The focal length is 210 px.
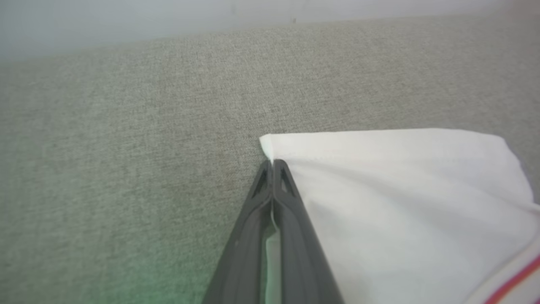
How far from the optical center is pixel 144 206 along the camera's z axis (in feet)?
0.268

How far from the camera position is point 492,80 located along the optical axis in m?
0.122

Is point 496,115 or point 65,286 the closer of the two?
point 65,286

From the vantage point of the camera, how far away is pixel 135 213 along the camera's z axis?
80 millimetres

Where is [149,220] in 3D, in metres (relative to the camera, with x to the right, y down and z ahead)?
(-0.047, 0.024, 0.080)

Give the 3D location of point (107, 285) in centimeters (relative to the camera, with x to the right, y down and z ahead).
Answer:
(-5.7, 4.4, 6.9)

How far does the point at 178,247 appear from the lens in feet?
0.250

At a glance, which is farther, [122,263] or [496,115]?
[496,115]

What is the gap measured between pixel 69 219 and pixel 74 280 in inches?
0.93

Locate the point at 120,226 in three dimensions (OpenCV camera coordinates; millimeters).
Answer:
(-58, 26, 78)

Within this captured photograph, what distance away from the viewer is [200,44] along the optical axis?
13.0 cm

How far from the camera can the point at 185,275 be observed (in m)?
0.073

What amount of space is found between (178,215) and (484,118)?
169mm

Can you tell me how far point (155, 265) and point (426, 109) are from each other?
0.495 ft

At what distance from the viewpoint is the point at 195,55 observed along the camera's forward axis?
0.124 m

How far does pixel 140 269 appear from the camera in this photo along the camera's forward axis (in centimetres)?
7.2

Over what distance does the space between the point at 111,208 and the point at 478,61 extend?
0.229m

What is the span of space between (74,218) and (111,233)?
0.059ft

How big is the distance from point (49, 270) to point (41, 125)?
0.071 metres

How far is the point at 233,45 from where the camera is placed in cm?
13.0
